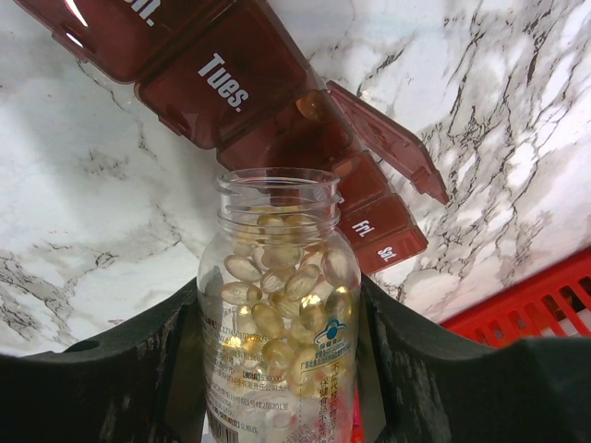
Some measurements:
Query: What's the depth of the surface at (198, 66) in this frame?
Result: Maybe 86 mm.
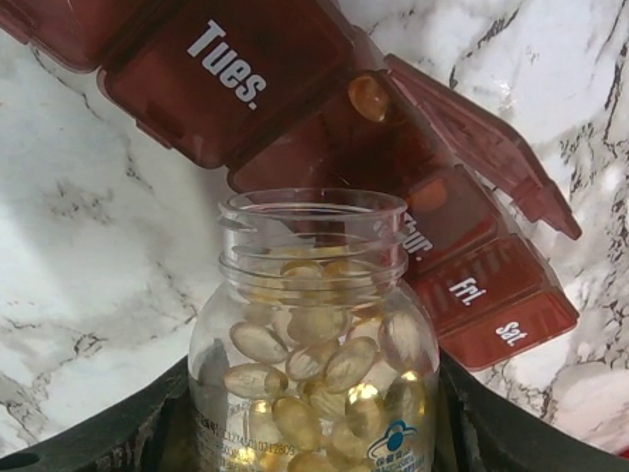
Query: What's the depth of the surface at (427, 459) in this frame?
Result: Maybe 101 mm.
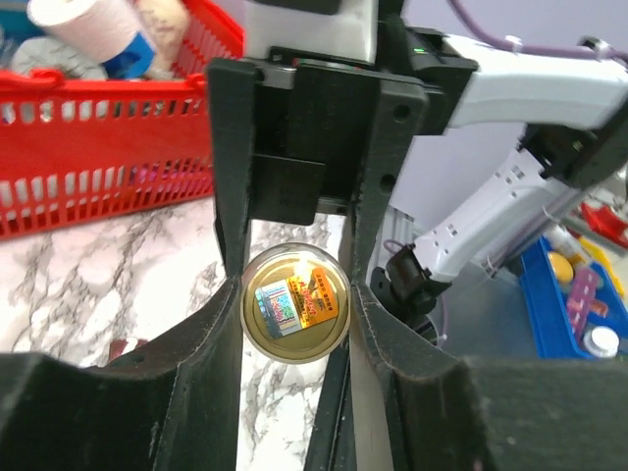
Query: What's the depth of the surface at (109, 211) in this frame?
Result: Maybe 530 mm.
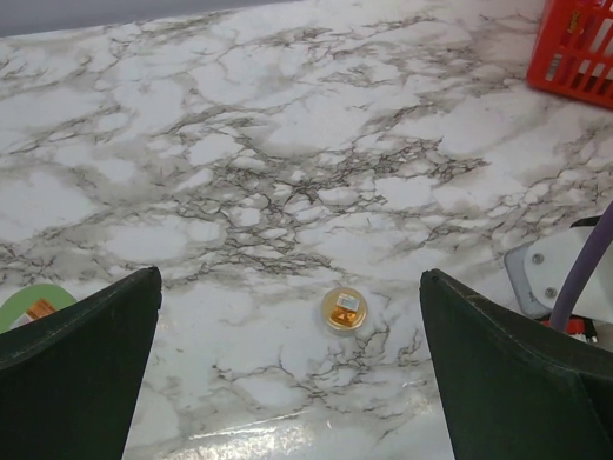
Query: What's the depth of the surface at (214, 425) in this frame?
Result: Maybe 352 mm.
